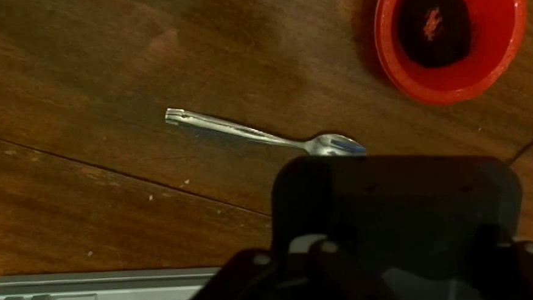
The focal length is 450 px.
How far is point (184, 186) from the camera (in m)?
0.46
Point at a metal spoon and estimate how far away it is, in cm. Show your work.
Position in the image: (244, 132)
Edge pixels: (164, 119), (366, 151)
Apparent size = √((366 - 164)² + (151 - 119)²) = 205 px
Physical size ≈ 20.5 cm
Distance = focal length × physical size / apparent size = 450 × 20.5 / 205 = 45.0 cm
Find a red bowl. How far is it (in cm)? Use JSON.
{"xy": [497, 19], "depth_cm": 44.4}
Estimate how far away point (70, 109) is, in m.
0.42
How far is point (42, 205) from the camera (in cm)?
44.2
